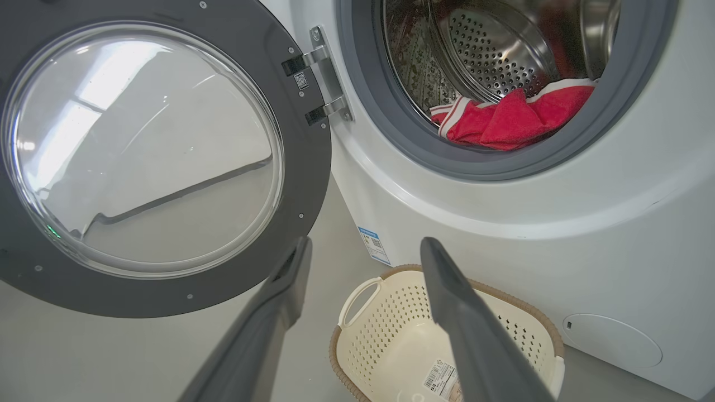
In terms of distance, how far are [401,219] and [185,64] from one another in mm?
383

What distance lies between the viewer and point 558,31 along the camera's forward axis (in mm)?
452

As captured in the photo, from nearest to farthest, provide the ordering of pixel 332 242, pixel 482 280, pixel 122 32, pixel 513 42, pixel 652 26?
pixel 652 26 < pixel 122 32 < pixel 482 280 < pixel 513 42 < pixel 332 242

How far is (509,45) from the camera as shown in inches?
20.19

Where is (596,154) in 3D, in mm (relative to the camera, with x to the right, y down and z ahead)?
(220, -45, 243)

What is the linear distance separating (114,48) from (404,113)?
1.170ft

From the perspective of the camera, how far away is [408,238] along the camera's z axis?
515mm

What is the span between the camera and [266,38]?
34.1cm

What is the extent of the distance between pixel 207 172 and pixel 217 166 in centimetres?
1.5

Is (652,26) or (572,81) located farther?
(572,81)

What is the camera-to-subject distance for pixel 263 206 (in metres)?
0.403

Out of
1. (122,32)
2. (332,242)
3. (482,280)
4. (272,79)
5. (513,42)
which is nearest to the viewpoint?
(122,32)

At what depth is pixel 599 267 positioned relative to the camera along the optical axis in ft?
0.936

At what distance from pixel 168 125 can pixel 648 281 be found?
542 millimetres

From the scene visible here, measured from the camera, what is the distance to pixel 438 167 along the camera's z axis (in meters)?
0.384

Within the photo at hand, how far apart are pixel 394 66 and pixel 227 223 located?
1.124ft

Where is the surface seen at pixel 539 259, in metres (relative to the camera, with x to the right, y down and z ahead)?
(0.227, 0.070, 0.336)

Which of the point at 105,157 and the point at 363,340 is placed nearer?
the point at 105,157

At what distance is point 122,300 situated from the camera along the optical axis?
1.075 ft

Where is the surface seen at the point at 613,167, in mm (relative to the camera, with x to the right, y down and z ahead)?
(232, -34, 239)

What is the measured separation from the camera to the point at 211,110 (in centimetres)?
33.3

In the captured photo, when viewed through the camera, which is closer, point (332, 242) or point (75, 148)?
point (75, 148)

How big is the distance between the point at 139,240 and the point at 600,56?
73.6cm
